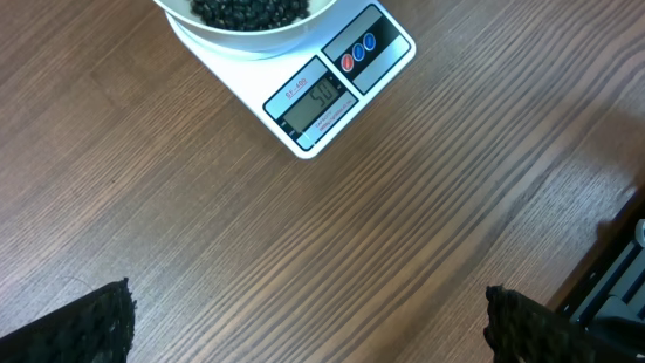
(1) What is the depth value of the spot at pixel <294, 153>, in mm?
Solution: 341 mm
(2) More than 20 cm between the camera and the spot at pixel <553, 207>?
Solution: yes
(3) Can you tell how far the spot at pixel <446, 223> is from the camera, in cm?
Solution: 35.2 cm
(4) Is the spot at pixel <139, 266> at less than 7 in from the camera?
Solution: no
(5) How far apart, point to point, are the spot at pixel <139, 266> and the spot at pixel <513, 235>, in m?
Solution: 0.336 m
